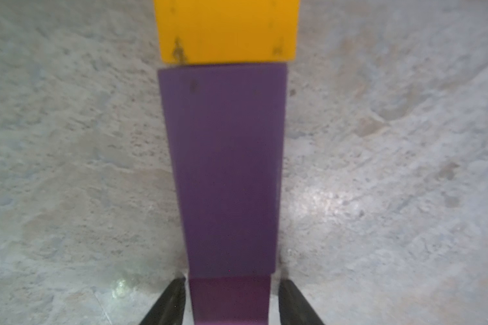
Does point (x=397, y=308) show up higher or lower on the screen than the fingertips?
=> lower
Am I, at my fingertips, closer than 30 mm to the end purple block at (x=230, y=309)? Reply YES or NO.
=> YES
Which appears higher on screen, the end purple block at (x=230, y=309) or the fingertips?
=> the fingertips
